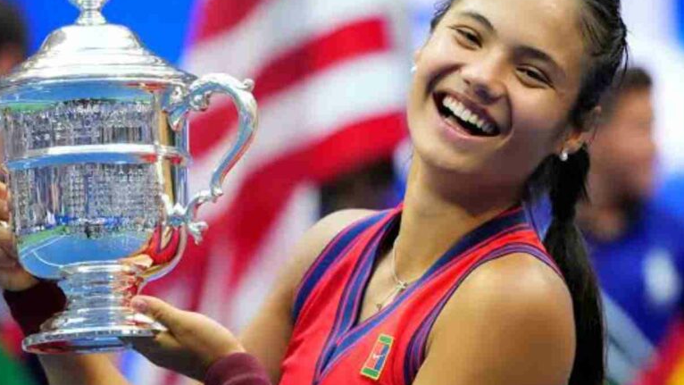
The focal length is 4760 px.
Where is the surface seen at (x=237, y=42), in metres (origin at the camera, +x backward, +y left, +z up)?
(-11.11, 0.24, 0.35)

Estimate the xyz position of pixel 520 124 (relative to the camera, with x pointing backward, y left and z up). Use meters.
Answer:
(-6.20, -0.23, 0.09)

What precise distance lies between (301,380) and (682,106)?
687 centimetres

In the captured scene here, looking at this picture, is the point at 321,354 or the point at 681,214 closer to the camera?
the point at 321,354

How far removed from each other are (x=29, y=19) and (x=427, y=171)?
5447 mm

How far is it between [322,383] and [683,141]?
23.0ft

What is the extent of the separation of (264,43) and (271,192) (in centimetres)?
41

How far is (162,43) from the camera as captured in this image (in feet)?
38.6

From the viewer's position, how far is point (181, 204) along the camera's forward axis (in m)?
6.34

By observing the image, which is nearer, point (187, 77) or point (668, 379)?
point (187, 77)

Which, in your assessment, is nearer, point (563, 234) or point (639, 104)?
point (563, 234)

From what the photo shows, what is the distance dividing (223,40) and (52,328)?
4.91 meters

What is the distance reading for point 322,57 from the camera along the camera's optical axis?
11.0 m

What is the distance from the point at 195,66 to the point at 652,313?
1.45 metres

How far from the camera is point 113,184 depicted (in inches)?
245

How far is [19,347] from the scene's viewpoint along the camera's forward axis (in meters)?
11.5

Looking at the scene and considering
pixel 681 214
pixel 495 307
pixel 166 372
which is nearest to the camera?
pixel 495 307

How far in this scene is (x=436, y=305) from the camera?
20.3ft

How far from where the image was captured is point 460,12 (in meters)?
6.36

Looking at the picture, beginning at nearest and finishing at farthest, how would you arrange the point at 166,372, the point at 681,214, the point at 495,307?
the point at 495,307, the point at 166,372, the point at 681,214

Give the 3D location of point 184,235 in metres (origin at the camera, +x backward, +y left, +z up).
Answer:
(-6.38, 0.21, -0.06)

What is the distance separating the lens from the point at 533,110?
621cm

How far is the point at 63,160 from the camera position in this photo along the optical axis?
6211 millimetres
